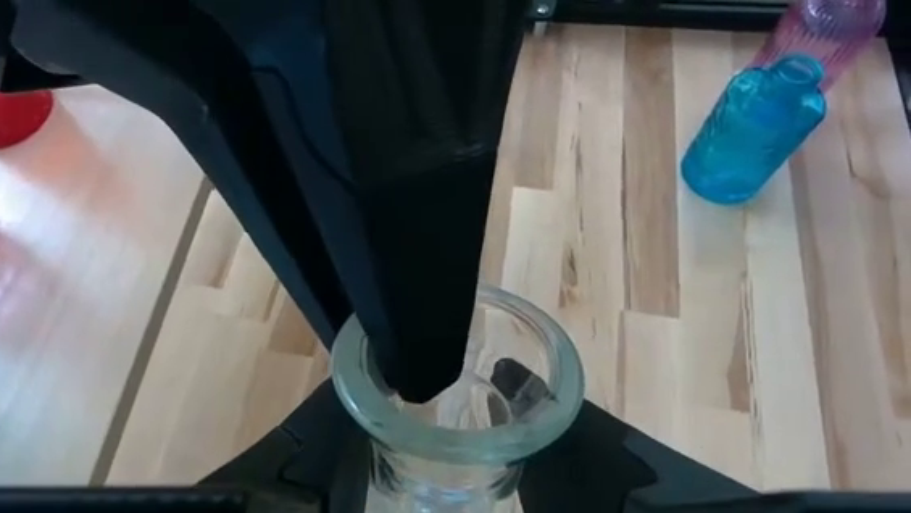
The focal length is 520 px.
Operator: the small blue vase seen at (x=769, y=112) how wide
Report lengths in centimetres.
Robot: Just about 6.5 centimetres.
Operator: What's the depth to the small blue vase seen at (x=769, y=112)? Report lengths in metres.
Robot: It's roughly 0.358 metres from the lens.
